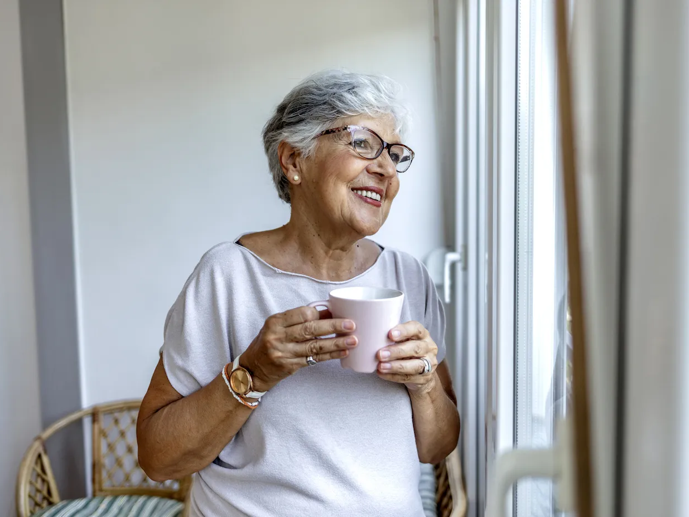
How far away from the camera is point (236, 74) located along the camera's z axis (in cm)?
177

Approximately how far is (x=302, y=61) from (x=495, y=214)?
102cm

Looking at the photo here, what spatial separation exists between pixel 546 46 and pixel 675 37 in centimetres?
63

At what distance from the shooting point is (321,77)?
107cm

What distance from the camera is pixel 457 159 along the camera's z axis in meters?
1.65

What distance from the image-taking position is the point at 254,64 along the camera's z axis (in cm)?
176

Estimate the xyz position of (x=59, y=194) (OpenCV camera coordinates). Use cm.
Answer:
(-99, -22, 186)

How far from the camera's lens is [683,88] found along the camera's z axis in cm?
23

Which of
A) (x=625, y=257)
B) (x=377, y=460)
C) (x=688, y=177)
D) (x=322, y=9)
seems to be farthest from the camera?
(x=322, y=9)

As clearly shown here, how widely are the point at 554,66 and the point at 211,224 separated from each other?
1.33 metres

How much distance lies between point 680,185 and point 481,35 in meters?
1.33

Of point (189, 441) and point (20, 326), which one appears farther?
point (20, 326)

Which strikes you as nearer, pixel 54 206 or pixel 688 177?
pixel 688 177

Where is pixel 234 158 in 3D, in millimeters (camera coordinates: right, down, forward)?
(-373, -339, 1798)

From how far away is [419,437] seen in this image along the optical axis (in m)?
1.08

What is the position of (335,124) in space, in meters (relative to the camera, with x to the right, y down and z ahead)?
(-0.02, -0.26, 1.04)

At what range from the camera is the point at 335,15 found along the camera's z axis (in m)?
1.72

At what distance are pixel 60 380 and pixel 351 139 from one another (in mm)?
1530

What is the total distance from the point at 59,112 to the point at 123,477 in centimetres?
133

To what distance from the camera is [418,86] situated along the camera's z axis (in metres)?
1.72

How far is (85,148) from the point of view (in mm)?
1857

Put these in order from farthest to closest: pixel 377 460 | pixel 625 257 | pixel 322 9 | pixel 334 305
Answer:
1. pixel 322 9
2. pixel 377 460
3. pixel 334 305
4. pixel 625 257

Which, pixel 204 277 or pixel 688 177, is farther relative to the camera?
pixel 204 277
